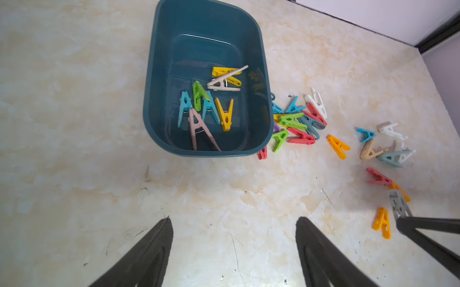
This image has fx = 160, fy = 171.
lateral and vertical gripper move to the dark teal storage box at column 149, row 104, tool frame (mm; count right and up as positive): [-92, 38]
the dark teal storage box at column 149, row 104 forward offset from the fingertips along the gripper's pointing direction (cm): 12
